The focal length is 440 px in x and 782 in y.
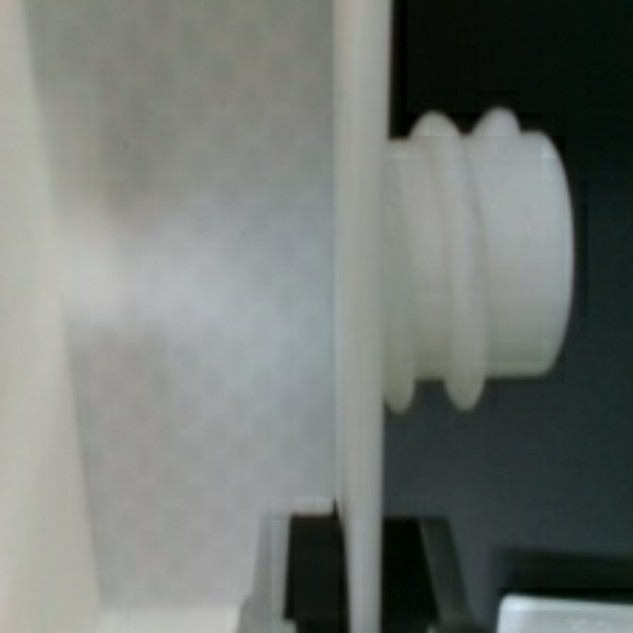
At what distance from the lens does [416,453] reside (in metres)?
0.106

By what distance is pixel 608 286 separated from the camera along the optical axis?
0.099 metres

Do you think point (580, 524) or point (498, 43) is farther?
point (580, 524)

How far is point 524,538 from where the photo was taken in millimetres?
111

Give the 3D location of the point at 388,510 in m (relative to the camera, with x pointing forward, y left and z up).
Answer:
(0.109, -0.017, -0.027)

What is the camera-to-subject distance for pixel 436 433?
10.5cm

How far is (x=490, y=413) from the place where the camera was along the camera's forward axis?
10.4cm

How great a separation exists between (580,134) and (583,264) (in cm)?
1.6

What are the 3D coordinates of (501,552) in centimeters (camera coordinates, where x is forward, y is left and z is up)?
(11.2, -4.5, -3.4)

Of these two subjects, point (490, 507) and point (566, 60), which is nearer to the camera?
point (566, 60)

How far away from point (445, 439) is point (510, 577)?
2.9cm

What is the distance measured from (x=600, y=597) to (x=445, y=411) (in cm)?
5.2

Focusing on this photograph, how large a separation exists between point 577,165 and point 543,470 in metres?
0.041

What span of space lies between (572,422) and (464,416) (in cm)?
2.5

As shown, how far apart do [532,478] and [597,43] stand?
0.184ft

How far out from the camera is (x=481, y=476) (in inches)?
4.24

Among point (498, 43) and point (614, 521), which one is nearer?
point (498, 43)

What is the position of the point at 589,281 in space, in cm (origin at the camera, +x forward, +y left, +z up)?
(9.8, -5.9, 0.4)

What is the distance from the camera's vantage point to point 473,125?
0.092 meters

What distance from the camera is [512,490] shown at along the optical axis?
10.8 centimetres

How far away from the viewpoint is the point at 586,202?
9.5 centimetres
